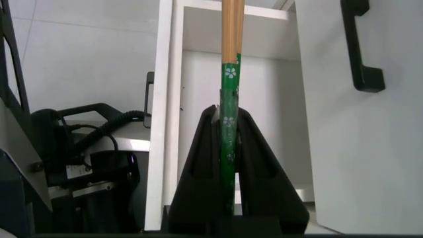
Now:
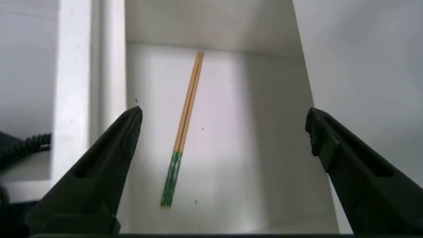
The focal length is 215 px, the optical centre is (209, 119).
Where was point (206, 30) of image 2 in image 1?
[246, 45]
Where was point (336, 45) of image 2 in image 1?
[312, 59]
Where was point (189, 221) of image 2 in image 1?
hidden
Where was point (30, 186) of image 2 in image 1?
[128, 142]
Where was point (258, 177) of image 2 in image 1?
[277, 147]
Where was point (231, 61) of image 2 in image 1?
[264, 66]
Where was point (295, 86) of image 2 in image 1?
hidden
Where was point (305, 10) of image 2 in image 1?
[301, 38]
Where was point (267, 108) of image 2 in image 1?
[288, 100]
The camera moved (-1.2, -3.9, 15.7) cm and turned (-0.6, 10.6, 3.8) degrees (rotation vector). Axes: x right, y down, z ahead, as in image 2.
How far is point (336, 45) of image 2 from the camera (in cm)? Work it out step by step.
Same point in image 1: (312, 59)
Lens distortion: small
With the camera's turn undone = (312, 59) rotated by (0.6, -10.6, -3.8) degrees = (263, 56)
Shift in x = 263 - 336 = -73 px
Pixels from centre = 263 - 209 = 54 px
Depth = (focal length · move right - pixels from centre · move ahead) / shift = (215 · (-1.2) - 54 · 15.7) / (-73) = (-258 - 847.8) / (-73) = -1105.8 / (-73) = 15.1 cm
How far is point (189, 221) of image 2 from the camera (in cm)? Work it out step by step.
Same point in image 1: hidden, so can't triangulate
Depth ≈ 28.1 cm
